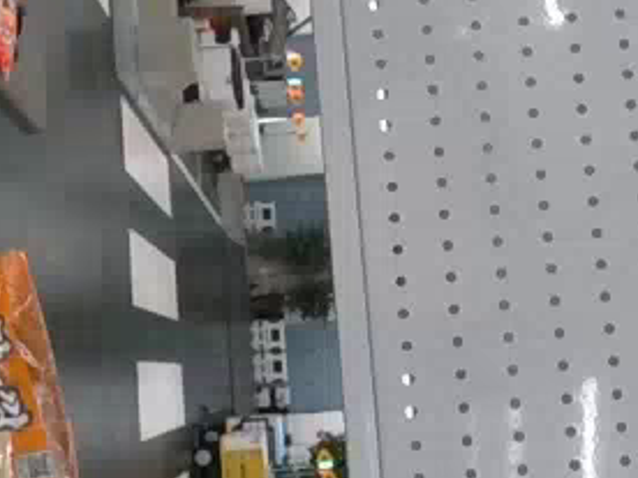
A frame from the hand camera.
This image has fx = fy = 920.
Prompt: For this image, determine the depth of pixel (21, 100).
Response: 175.2 centimetres.

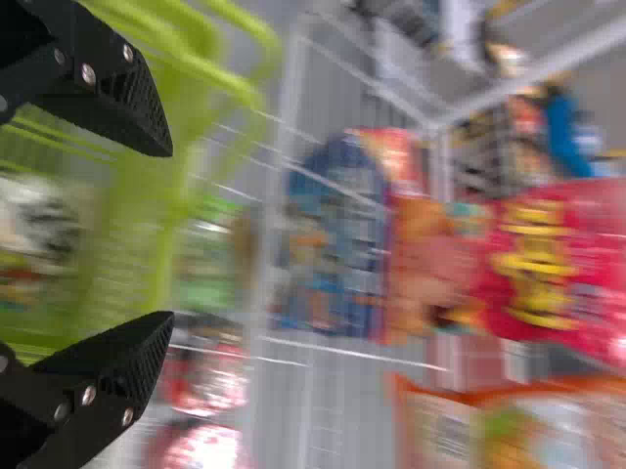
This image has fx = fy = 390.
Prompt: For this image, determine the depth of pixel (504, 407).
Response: 31.9 centimetres.

